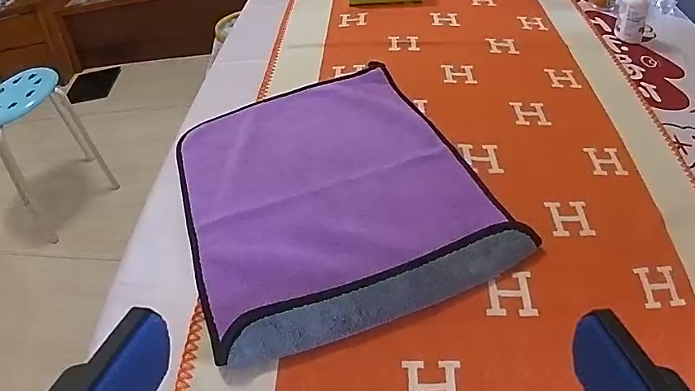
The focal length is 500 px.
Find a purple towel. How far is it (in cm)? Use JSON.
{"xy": [335, 184], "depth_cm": 51.7}
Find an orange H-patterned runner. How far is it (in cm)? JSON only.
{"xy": [532, 355], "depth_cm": 36.8}
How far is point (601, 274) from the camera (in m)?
0.421
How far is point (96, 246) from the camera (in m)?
1.477
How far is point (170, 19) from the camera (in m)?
2.203
